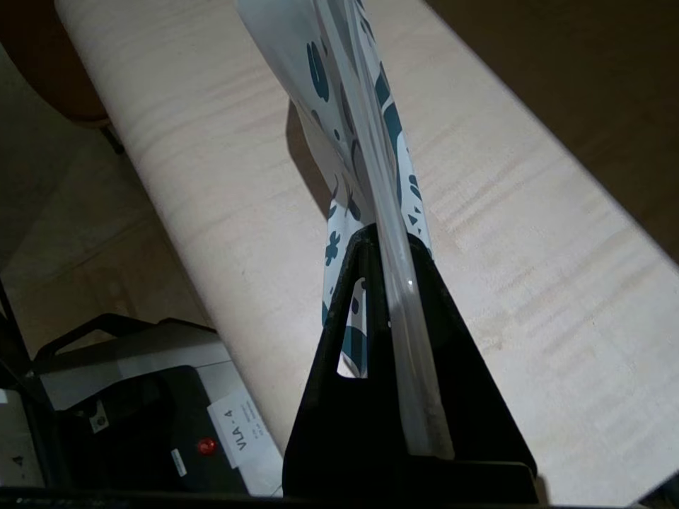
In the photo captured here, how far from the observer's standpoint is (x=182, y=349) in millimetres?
742

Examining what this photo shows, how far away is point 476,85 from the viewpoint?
0.26 meters

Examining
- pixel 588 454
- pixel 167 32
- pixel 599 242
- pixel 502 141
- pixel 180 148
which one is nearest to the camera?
pixel 588 454

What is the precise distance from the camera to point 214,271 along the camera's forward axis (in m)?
0.25

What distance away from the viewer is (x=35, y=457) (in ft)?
1.34

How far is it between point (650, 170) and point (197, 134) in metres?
0.25

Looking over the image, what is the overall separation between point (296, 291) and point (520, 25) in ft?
0.69

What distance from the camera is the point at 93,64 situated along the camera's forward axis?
315 millimetres

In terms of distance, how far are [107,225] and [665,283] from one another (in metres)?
1.18

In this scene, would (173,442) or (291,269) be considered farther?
(173,442)

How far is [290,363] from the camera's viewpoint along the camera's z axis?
221 millimetres

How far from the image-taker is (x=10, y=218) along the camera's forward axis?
1.20 m

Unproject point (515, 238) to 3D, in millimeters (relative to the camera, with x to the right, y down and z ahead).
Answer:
(88, -8, 228)

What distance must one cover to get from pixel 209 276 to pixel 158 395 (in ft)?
1.93

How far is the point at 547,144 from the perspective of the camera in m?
0.24

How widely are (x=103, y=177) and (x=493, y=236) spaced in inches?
46.98

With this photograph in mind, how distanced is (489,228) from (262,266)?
118 millimetres

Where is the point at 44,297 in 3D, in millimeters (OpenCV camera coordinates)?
(-714, 105, 1101)

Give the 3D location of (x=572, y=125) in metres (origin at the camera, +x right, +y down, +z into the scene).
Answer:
(0.127, -0.070, 0.246)

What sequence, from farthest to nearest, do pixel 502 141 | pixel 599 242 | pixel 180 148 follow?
pixel 180 148
pixel 502 141
pixel 599 242

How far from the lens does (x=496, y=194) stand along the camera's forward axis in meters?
0.24

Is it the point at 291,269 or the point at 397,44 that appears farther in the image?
the point at 397,44

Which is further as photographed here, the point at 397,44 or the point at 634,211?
the point at 397,44
